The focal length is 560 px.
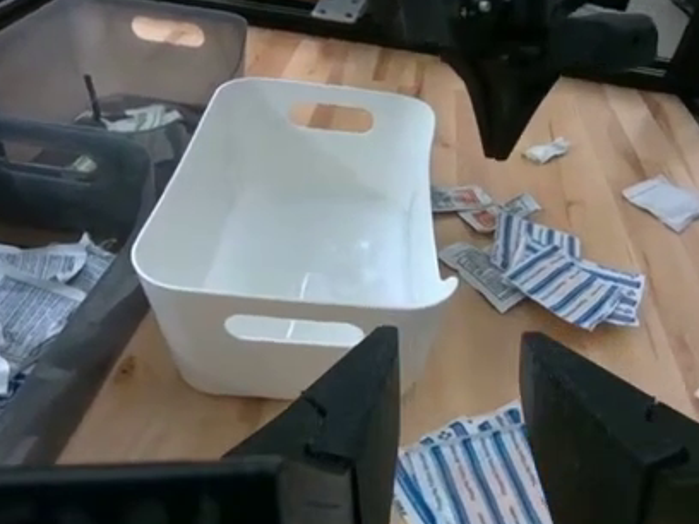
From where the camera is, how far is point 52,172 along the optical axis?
322mm

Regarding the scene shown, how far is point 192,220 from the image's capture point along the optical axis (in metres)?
0.309

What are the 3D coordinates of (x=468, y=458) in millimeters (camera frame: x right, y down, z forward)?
(57, 94, 261)

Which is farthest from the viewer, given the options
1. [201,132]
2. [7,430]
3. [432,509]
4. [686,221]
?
[686,221]

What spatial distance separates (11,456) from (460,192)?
12.78 inches

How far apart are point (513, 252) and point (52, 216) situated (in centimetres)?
28.4

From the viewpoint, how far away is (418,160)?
364mm

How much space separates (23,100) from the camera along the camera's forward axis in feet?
1.342

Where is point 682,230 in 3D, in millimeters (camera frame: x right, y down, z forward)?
(267, -25, 415)

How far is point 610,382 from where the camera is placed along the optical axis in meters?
0.078

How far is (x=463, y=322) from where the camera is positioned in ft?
1.085

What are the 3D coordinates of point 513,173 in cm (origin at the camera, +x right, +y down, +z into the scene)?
(14.0, -7.5, 45.9)

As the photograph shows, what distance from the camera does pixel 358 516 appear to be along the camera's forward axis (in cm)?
6.6

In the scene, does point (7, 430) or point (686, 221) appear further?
point (686, 221)

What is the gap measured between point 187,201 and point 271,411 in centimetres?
11.7

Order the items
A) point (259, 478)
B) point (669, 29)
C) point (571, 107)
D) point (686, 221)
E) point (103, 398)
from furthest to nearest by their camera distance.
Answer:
point (669, 29) → point (571, 107) → point (686, 221) → point (103, 398) → point (259, 478)

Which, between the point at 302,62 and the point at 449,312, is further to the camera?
the point at 302,62

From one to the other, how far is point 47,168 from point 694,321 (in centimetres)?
40.2

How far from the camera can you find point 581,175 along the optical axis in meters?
0.466

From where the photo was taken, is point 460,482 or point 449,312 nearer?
point 460,482

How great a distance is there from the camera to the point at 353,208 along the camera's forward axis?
0.399 metres

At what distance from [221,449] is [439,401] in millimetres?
109

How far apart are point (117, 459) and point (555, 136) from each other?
17.66 inches
